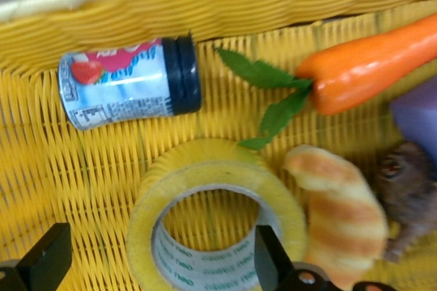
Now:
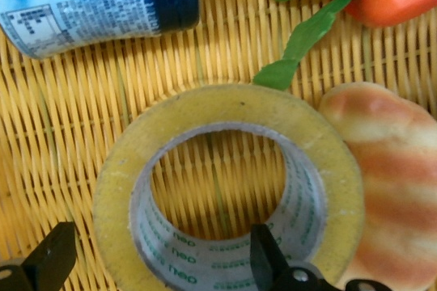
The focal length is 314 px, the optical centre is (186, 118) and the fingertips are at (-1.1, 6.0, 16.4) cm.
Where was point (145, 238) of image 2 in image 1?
[159, 255]
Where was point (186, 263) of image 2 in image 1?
[186, 270]
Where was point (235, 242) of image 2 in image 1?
[221, 254]
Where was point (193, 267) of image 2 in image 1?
[190, 273]
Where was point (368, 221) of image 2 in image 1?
[312, 244]
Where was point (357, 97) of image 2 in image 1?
[309, 160]
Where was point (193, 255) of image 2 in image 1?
[190, 263]
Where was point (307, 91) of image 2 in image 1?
[276, 147]
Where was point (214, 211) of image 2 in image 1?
[205, 230]
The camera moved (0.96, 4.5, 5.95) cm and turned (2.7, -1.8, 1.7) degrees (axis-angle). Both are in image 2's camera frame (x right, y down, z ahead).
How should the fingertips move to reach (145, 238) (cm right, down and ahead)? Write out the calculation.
Same point in image 1: (159, 255)
Lens distortion: small
Without the rotation = (159, 255) rotated by (-2.7, 1.8, -1.7) degrees = (173, 273)
Disparity in y = 273 − 238 = 35 px
Pixels from centre = 273 − 118 = 155 px
Depth = (focal length × move down − pixels from centre × move ahead) / disparity = (314 × 4.5 − 155 × 5.95) / 35 = (1413 − 922.25) / 35 = 490.75 / 35 = 14.0 cm
Right of the camera = (x − centre x) × depth / focal length = (145 − 186) × 14.0 / 314 = -1.8 cm
Down from the camera = (y − centre y) × depth / focal length = (238 − 118) × 14.0 / 314 = 5.4 cm
Offset = (right, down, depth) − fingertips = (-1.8, 5.4, 14.0) − (-1.1, 6.0, 16.4) = (-0.7, -0.6, -2.4) cm
Between the fingers? yes
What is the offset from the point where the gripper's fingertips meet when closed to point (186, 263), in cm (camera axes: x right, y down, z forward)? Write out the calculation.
Same point in image 1: (186, 270)
Lens distortion: small
Without the rotation = (186, 270) rotated by (-2.7, 1.8, -1.7) degrees = (201, 289)
Disparity in y = 289 − 263 = 26 px
Pixels from centre = 289 − 118 = 171 px
Depth = (focal length × move down − pixels from centre × move ahead) / disparity = (314 × 4.5 − 171 × 5.95) / 26 = (1413 − 1017.45) / 26 = 395.55 / 26 = 15.2 cm
Right of the camera = (x − centre x) × depth / focal length = (186 − 186) × 15.2 / 314 = 0.0 cm
Down from the camera = (y − centre y) × depth / focal length = (263 − 118) × 15.2 / 314 = 7.0 cm
Offset = (right, down, depth) − fingertips = (0.0, 7.0, 15.2) − (-1.1, 6.0, 16.4) = (1.1, 1.0, -1.2) cm
Between the fingers? yes
